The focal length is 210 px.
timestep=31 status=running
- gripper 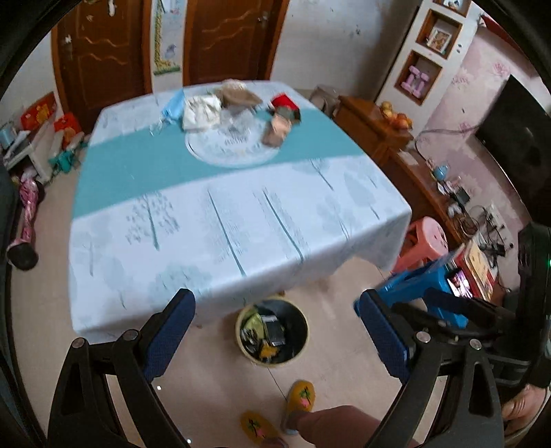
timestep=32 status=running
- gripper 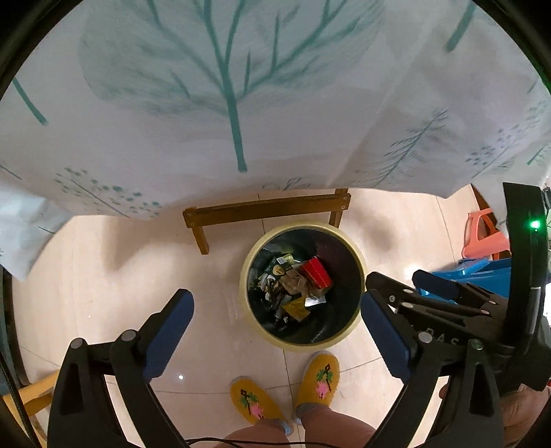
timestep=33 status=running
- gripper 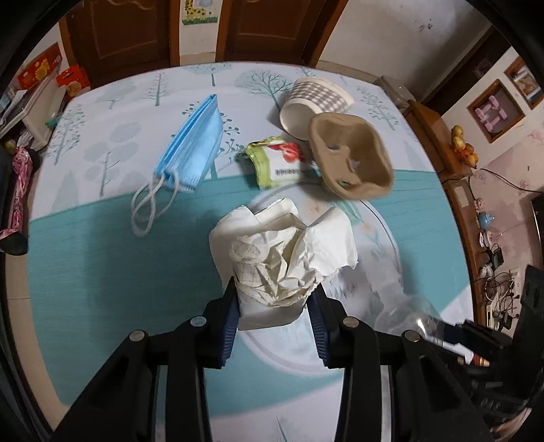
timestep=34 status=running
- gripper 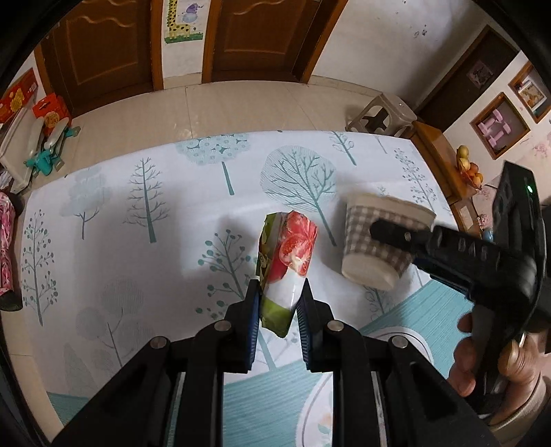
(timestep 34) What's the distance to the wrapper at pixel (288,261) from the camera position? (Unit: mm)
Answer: Somewhere near 95mm.
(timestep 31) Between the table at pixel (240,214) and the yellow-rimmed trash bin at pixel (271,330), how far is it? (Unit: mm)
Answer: Close to 646mm.
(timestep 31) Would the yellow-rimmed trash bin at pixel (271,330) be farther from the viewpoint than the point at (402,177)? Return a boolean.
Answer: false
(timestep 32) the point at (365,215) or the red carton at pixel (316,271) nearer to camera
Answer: The red carton at pixel (316,271), I think.
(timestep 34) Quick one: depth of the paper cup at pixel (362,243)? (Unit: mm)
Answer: The camera is 169mm from the paper cup at pixel (362,243).
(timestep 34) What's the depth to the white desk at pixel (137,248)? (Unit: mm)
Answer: Roughly 155mm.
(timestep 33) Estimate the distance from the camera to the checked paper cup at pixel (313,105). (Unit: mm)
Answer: Estimated at 190mm.
